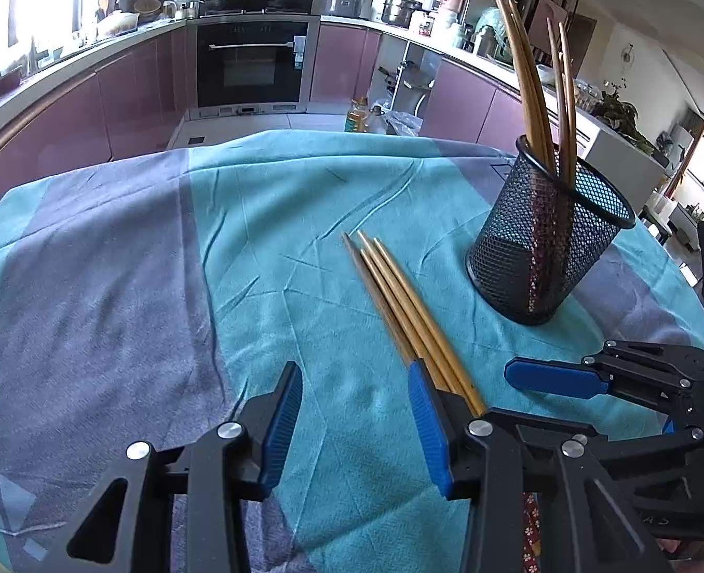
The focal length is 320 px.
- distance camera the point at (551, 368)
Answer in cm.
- 13.8 cm
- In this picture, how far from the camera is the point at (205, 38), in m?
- 1.481 m
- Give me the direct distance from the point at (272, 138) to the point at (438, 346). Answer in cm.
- 22.9 cm
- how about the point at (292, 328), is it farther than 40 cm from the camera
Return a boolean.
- false
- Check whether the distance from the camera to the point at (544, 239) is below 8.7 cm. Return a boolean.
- false
